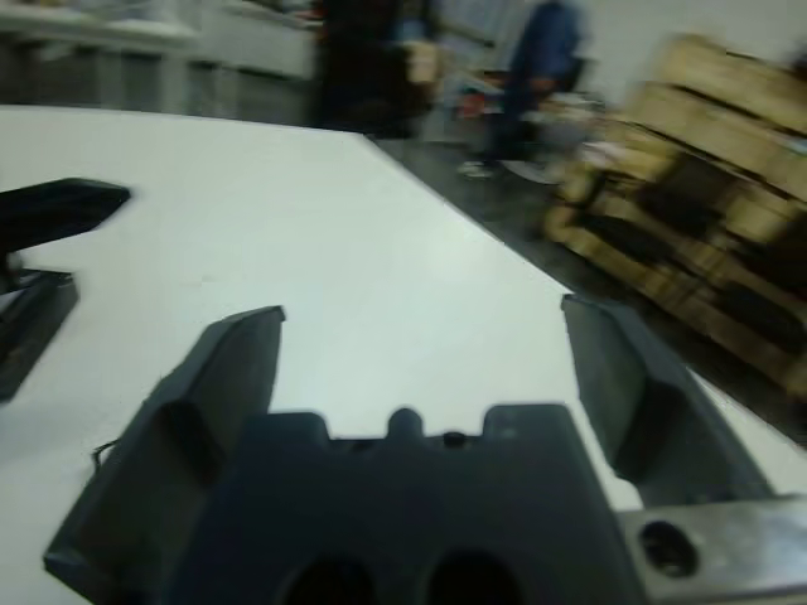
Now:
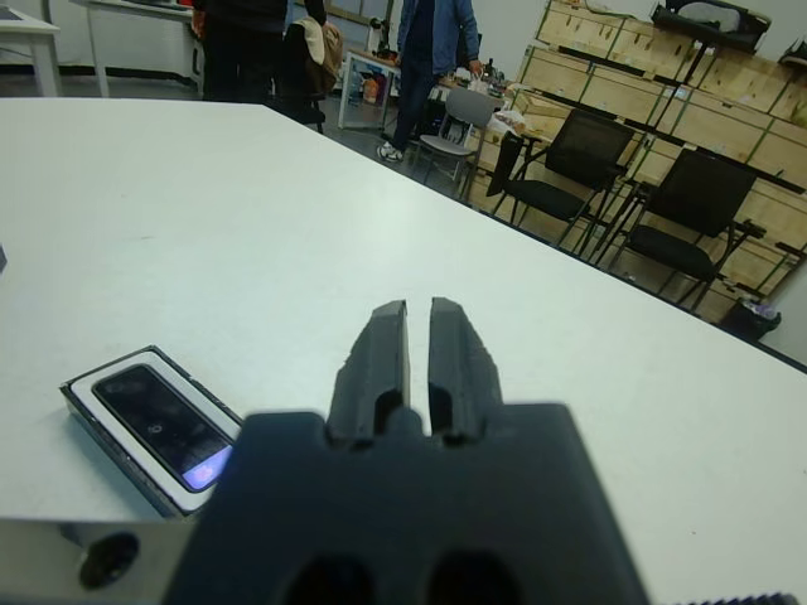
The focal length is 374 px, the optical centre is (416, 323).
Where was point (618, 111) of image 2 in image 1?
[726, 156]
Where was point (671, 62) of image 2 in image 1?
[798, 113]
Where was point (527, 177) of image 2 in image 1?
[613, 214]
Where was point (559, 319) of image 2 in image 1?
hidden
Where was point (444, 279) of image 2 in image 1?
[488, 349]
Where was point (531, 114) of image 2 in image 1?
[627, 148]
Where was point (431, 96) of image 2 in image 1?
[525, 118]
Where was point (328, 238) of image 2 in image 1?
[383, 290]
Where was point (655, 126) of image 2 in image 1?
[764, 177]
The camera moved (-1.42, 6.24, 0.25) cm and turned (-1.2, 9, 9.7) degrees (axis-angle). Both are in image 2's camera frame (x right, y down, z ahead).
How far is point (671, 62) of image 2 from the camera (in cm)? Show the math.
In image 1: (798, 113)
Lens distortion: too large to triangulate
Depth ≈ 189.3 cm
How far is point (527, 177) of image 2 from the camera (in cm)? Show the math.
In image 1: (613, 214)
Lens distortion: small
With the camera's turn undone = (613, 214) rotated by (1.2, -9, -9.7) degrees = (524, 187)
Parallax in y = 187 - 177 = 10 px
Pixels from centre = 187 - 323 = -136 px
Depth = (focal length · move down - pixels from centre · move ahead) / parallax = (374 · 6.24 - (-136) · 0.25) / 10 = (2333.76 - (-34)) / 10 = 2367.76 / 10 = 236.8 cm
